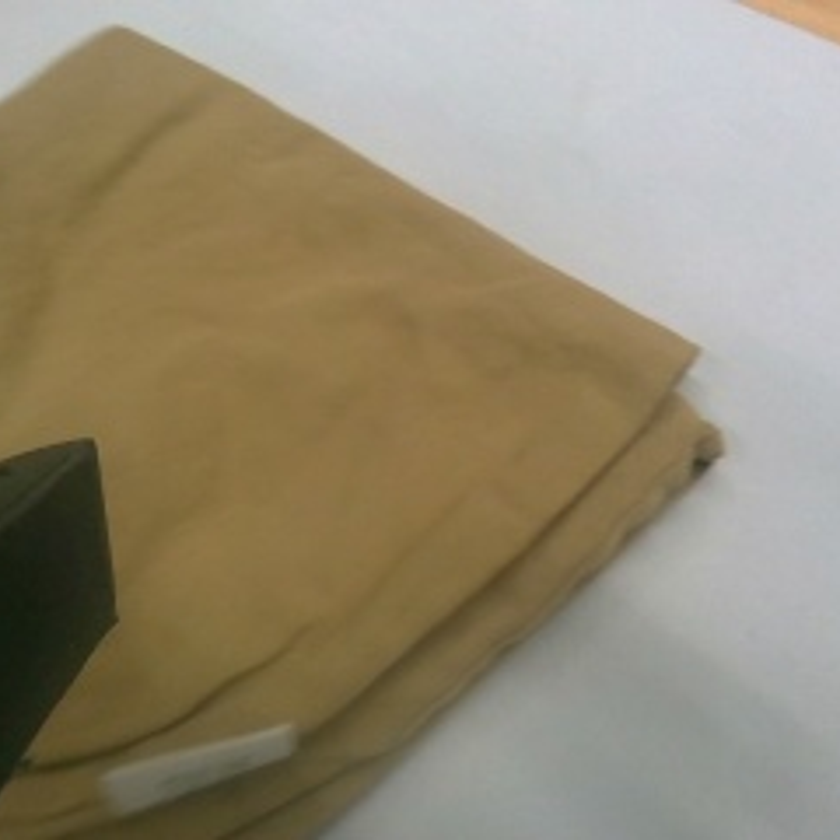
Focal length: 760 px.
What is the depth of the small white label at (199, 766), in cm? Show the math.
Real size ≈ 3.0 cm
Opposite edges: (104, 796), (298, 737)
Size in the image = √((298 − 104)² + (796 − 737)²) = 203 px
Depth = focal length × real size / size in the image = 760 × 3.0 / 203 = 11.2 cm
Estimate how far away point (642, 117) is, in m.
0.203
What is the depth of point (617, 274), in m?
0.182
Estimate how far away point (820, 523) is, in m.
0.151
